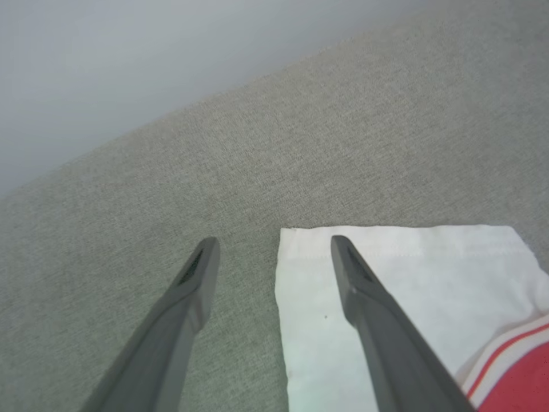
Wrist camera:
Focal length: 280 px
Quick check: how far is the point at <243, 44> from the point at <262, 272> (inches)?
9.5 inches
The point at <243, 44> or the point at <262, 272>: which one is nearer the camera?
the point at <262, 272>
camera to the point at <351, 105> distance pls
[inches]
9.0 inches
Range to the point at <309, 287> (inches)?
7.0 inches
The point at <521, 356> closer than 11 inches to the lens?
yes
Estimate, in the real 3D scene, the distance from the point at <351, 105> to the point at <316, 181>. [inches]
3.0 inches
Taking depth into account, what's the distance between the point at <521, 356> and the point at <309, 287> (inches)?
5.3 inches
